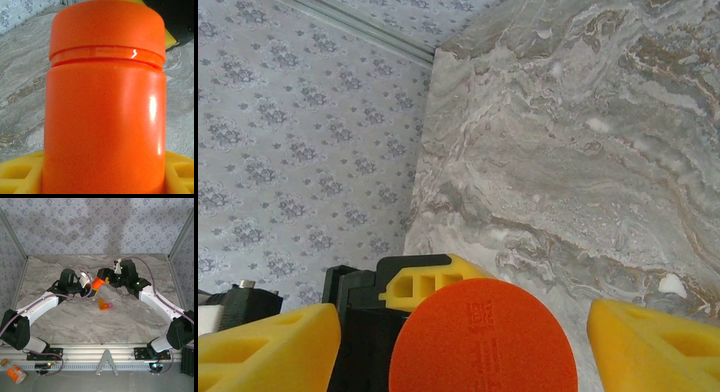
Laterally, the round cap at x=483, y=338 lies away from the gripper tips by 0.005 meters to the right.
